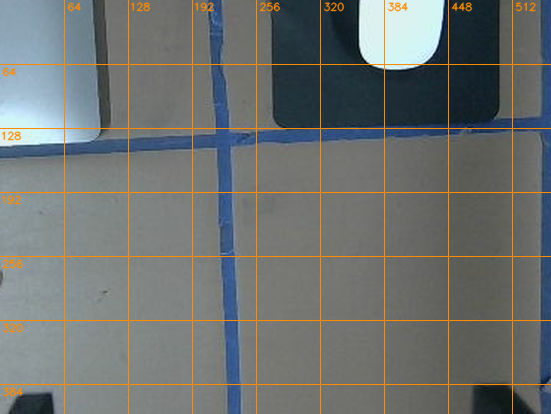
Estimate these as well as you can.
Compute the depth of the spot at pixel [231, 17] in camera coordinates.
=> Roughly 48.7 cm.
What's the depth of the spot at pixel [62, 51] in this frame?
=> Somewhere near 47.4 cm.
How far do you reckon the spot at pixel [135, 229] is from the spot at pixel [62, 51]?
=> Looks like 14.1 cm.
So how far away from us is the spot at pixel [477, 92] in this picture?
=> The depth is 51.4 cm.
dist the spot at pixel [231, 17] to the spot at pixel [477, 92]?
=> Estimated: 18.8 cm.
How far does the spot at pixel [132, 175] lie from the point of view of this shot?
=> It's 50.1 cm away.
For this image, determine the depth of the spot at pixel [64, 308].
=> That's 51.5 cm.
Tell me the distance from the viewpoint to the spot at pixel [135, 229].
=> It's roughly 50.9 cm from the lens.
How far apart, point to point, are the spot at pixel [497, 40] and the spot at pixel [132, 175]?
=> Around 28.3 cm, point to point.
